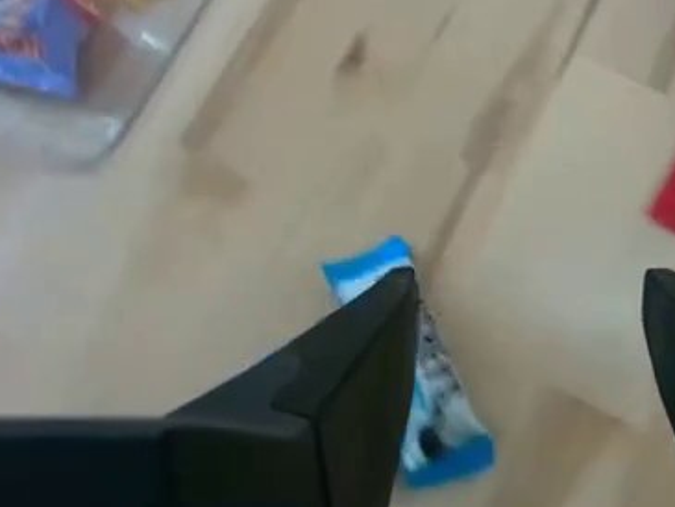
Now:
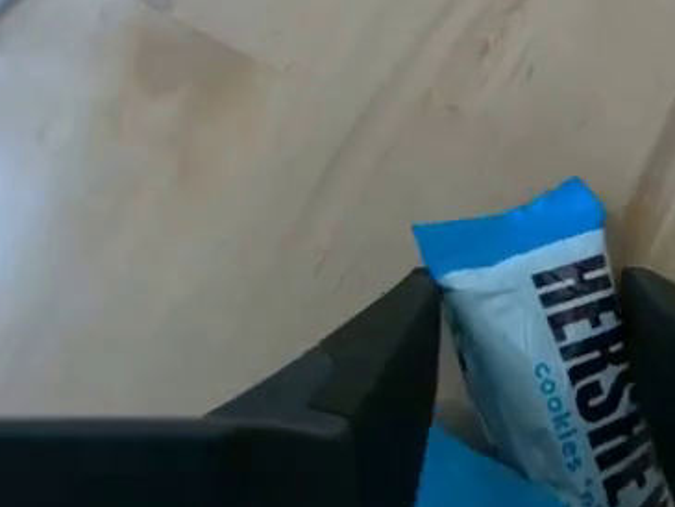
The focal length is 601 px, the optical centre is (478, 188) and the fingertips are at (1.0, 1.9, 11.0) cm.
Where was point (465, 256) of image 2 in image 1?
[350, 271]
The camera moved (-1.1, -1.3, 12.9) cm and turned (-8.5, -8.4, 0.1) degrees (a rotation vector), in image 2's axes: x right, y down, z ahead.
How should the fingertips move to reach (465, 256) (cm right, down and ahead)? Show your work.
In image 1: (350, 271)
Lens distortion: small
Corrected for the turn = (350, 271) rotated by (8.5, 8.4, -0.1) degrees = (441, 181)
Parallax in y = 181 − 256 = -75 px
Pixels from centre = 181 − 188 = -7 px
Depth = (focal length × move down − pixels from centre × move ahead) ÷ parallax = (601 × (-1.3) − (-7) × 12.9) ÷ (-75) = (-781.3 − (-90.3)) ÷ (-75) = -691 ÷ (-75) = 9.2 cm
Right of the camera = (x − centre x) × depth ÷ focal length = (465 − 478) × 9.2 ÷ 601 = -0.2 cm
Down from the camera = (y − centre y) × depth ÷ focal length = (256 − 188) × 9.2 ÷ 601 = 1.0 cm
Offset = (right, down, depth) − fingertips = (-0.2, 1.0, 9.2) − (1.0, 1.9, 11.0) = (-1.2, -0.9, -1.8) cm
Would closing now pinch that exact spot? maybe
